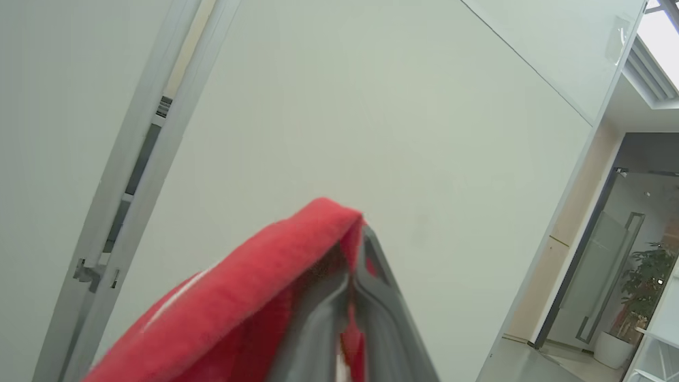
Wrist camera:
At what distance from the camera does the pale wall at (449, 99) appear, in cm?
75.4 cm
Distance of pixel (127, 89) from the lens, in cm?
51.9 cm
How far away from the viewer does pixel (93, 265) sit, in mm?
534 mm
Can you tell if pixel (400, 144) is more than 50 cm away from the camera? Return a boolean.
True
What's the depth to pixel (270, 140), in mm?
612 mm
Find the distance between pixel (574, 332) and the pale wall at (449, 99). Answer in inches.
163.3 in
